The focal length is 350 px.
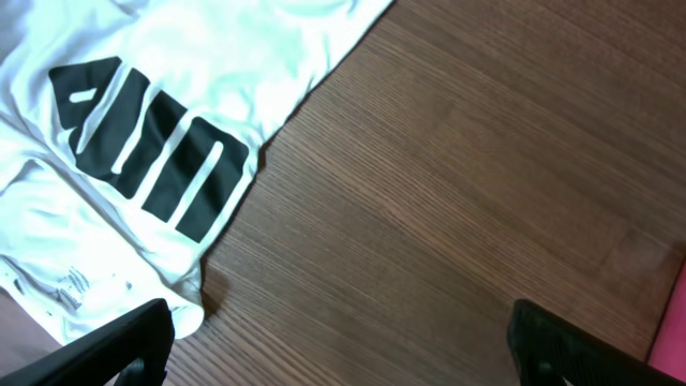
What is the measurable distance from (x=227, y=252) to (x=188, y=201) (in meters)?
0.047

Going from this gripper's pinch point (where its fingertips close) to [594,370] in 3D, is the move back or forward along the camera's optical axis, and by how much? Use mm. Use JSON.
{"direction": "back", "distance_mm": 31}

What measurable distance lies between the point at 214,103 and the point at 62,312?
19.3cm

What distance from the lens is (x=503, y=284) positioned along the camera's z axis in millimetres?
261

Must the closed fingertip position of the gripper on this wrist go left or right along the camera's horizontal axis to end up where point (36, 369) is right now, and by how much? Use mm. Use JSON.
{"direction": "left", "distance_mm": 52}

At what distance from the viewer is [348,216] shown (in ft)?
0.857

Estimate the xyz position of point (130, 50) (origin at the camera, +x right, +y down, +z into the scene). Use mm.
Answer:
(-153, -103, 248)

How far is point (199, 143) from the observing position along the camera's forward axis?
0.249 metres

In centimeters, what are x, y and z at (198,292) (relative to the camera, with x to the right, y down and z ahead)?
(-10.6, 7.2, 25.3)

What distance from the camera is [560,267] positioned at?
0.857ft

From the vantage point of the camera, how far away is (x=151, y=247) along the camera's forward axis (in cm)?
24.6

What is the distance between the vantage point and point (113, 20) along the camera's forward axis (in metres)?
0.255

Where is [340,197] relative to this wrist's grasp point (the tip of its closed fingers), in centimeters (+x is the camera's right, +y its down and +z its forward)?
(-0.1, -3.1, 16.6)

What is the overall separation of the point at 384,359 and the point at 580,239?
0.174 m

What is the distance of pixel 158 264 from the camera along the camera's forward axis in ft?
0.802

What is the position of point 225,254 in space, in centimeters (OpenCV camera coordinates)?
(-8.8, 4.6, 26.0)

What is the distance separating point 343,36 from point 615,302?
0.287m

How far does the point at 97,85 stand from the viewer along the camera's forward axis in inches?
9.88

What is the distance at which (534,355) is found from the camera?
83 millimetres

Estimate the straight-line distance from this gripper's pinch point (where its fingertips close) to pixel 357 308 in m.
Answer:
0.173

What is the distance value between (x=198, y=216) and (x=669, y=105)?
0.363 metres

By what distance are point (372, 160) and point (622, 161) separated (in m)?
0.191
